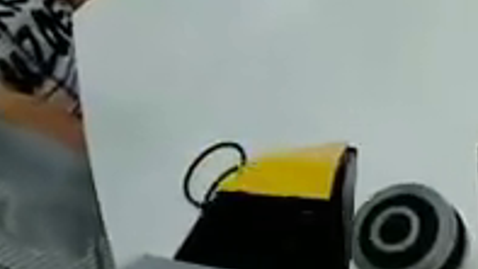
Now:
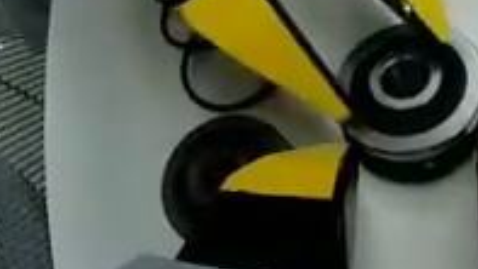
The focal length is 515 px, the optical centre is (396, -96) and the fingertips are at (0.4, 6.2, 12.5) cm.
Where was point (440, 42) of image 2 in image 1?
[417, 198]
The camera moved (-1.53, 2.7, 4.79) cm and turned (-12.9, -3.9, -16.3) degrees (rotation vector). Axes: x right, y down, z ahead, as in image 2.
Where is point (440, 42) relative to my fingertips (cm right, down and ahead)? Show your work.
Match in image 1: (417, 198)
Lens distortion: too large to triangulate
Depth ≈ 13.1 cm
Right of the camera = (x - centre x) × depth / focal length = (440 - 396) × 13.1 / 515 = 1.1 cm
Down from the camera = (y - centre y) × depth / focal length = (42 - (-96)) × 13.1 / 515 = 3.5 cm
From the fingertips = (right, down, depth) - fingertips = (1.1, 3.5, 13.1) - (0.4, 6.2, 12.5) = (0.7, -2.7, 0.6) cm
Between the fingers? no
